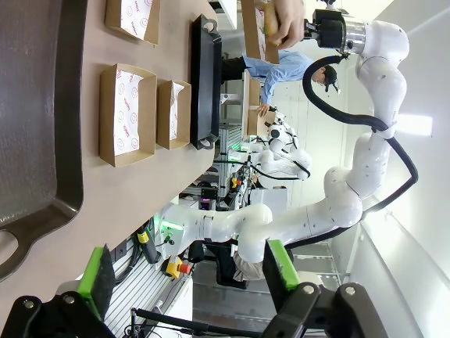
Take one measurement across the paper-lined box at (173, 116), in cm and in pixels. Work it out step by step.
Real size ≈ 15.6 cm
Edges: (173, 149), (174, 81)
Apparent size = √((174 − 173)² + (149 − 81)²) = 68 px
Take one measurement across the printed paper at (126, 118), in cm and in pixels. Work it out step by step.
Real size ≈ 13.0 cm
Edges: (125, 152), (129, 73)
Apparent size = √((129 − 125)² + (152 − 73)²) = 79 px
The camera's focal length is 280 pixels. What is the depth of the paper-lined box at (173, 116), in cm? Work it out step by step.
Depth = focal length × real size / apparent size = 280 × 15.6 / 68 = 64.2 cm
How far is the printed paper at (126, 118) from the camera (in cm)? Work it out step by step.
Depth = focal length × real size / apparent size = 280 × 13.0 / 79 = 46.1 cm
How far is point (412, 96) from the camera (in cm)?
240.7
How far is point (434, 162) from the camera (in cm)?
196.6
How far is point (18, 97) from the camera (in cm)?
23.9
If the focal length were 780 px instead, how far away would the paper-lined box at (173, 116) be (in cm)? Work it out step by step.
Depth = focal length × real size / apparent size = 780 × 15.6 / 68 = 178.9 cm
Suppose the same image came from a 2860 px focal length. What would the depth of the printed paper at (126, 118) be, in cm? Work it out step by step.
Depth = focal length × real size / apparent size = 2860 × 13.0 / 79 = 470.6 cm
